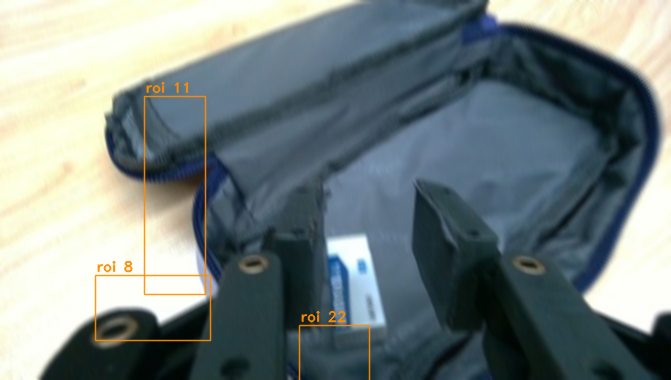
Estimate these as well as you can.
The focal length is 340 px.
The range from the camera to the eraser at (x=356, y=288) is 5 inches.
